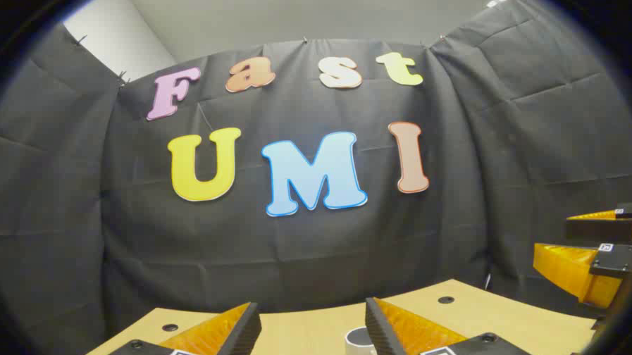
how far away is the wooden desktop at pixel column 320, row 337 from the camera in this shot
[A] 17.2 cm
[B] 28.5 cm
[C] 47.2 cm
Answer: C
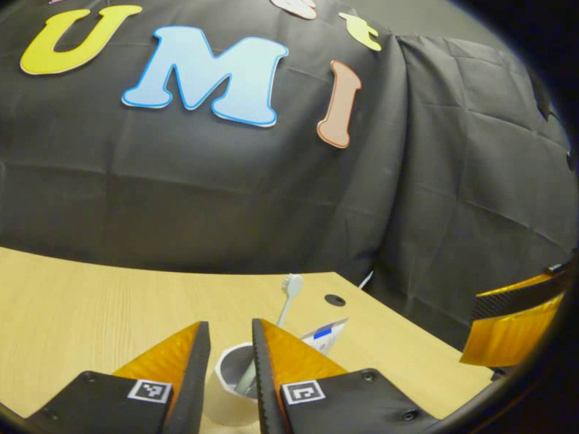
how far away is the surface at column 361, row 266 from the camera in this shot
[A] 175.5 cm
[B] 98.7 cm
Answer: B
